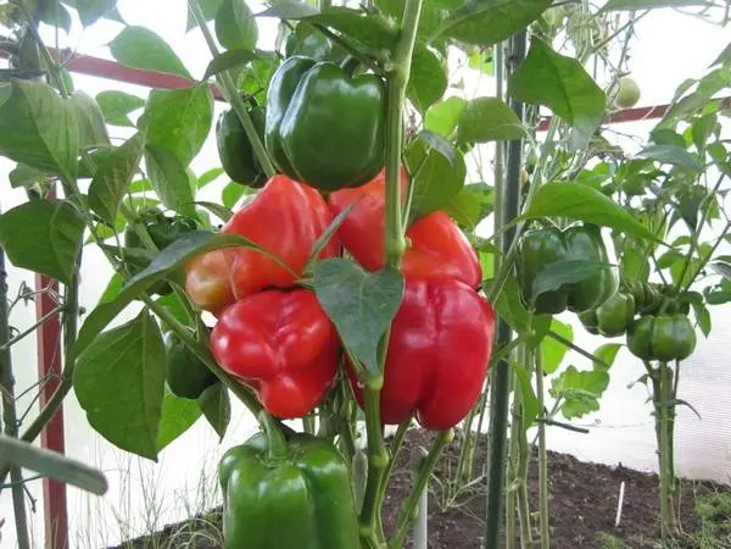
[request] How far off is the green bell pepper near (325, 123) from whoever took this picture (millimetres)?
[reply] 612 mm
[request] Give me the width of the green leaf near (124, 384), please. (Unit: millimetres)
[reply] 59 mm
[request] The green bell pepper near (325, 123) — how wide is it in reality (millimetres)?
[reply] 78 mm
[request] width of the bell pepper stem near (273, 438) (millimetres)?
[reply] 10 mm
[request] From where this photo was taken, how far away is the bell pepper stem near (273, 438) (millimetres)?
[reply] 662 mm
